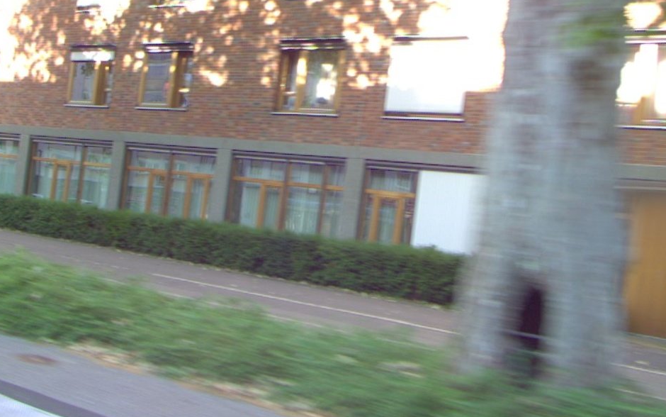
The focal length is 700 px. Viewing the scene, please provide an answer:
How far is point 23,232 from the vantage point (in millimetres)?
20725

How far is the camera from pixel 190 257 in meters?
17.6

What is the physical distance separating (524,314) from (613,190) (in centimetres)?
110

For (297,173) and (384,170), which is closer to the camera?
(384,170)

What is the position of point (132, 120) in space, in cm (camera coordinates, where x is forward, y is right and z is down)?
(2135, -621, -260)

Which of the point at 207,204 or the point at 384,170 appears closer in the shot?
the point at 384,170

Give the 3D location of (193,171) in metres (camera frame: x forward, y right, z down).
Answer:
(20.79, -4.21, -1.07)

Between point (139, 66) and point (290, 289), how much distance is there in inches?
400

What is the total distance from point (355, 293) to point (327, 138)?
15.1 feet

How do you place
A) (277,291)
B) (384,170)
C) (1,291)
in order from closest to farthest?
1. (1,291)
2. (277,291)
3. (384,170)

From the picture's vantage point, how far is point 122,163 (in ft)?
70.5

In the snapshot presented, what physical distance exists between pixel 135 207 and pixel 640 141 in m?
14.4

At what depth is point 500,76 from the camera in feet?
15.7

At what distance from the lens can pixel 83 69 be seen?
75.9 ft

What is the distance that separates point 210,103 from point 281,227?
13.9ft

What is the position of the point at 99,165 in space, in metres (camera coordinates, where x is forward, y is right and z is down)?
(22.11, -7.51, -1.33)

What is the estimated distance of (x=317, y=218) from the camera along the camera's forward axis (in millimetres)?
18284

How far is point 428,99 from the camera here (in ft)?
55.6

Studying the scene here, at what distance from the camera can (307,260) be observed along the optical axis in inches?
628

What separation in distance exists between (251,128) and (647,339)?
35.8ft

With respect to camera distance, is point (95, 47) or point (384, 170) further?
point (95, 47)

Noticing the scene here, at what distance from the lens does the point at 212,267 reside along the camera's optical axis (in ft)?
56.5

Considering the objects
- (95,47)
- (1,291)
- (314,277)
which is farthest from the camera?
(95,47)
